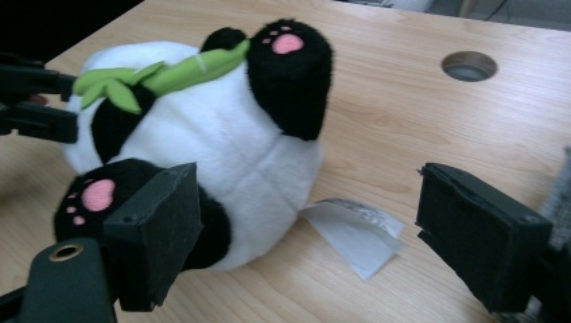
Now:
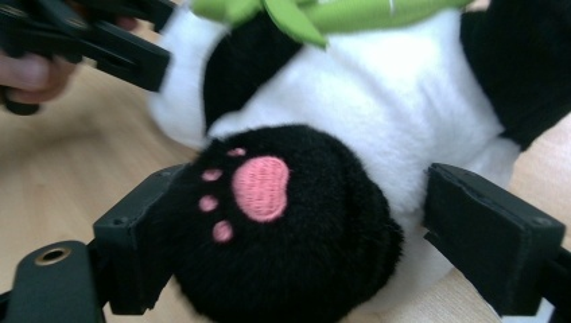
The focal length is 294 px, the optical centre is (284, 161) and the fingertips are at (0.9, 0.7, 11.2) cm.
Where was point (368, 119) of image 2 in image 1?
[186, 143]
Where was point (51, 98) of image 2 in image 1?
out of view
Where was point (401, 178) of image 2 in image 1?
[213, 174]
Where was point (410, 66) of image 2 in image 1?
[216, 107]
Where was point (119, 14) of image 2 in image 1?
[30, 93]
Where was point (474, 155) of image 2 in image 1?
[267, 150]
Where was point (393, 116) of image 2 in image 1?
[201, 139]
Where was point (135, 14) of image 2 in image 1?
[44, 90]
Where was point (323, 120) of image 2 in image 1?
[161, 150]
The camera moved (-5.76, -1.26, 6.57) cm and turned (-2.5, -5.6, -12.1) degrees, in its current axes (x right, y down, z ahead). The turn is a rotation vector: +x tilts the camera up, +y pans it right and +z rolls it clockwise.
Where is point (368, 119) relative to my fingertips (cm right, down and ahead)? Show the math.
Same point in image 1: (186, 143)
Lens distortion: small
With the camera's turn undone = (186, 143) rotated by (2.5, 5.6, 12.1) degrees = (224, 114)
Parallax in x = 224 - 368 = -144 px
Pixels from centre = 224 - 284 = -60 px
Depth = (focal length × move right - pixels from centre × move ahead) / parallax = (294 × (-5.76) - (-60) × 6.57) / (-144) = (-1693.44 - (-394.2)) / (-144) = -1299.24 / (-144) = 9.0 cm
Right of the camera = (x - centre x) × depth / focal length = (368 - 284) × 9.0 / 294 = 2.6 cm
Down from the camera = (y - centre y) × depth / focal length = (119 - 161) × 9.0 / 294 = -1.3 cm
Offset = (right, down, depth) - fingertips = (2.6, -1.3, 9.0) - (0.9, 0.7, 11.2) = (1.7, -2.0, -2.2) cm
Between the fingers? no
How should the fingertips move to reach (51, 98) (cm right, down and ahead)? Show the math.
Same point in image 1: out of view, so can't triangulate
Depth ≈ 21.3 cm
Right of the camera ≈ -17.1 cm
Down from the camera ≈ -4.6 cm
Offset = (right, down, depth) - fingertips = (-17.1, -4.6, 21.3) - (0.9, 0.7, 11.2) = (-18.0, -5.3, 10.1) cm
Between the fingers? no
